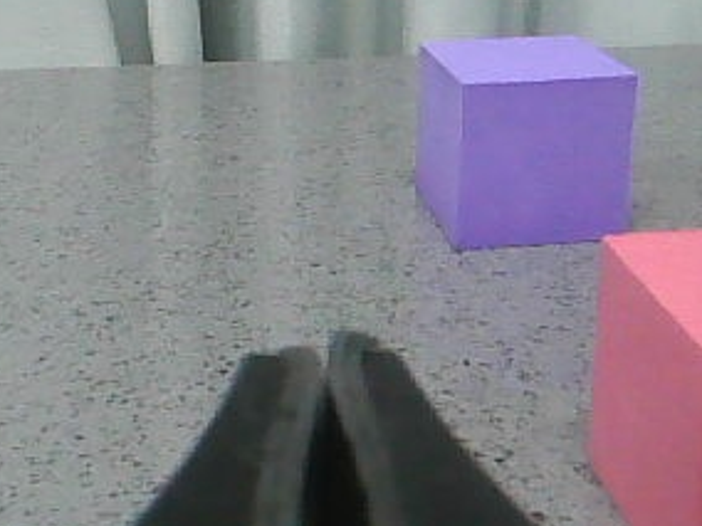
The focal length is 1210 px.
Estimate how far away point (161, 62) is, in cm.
65.9
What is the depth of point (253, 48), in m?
0.680
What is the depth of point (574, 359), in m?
0.341
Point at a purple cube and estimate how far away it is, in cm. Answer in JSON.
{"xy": [527, 117], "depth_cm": 40.0}
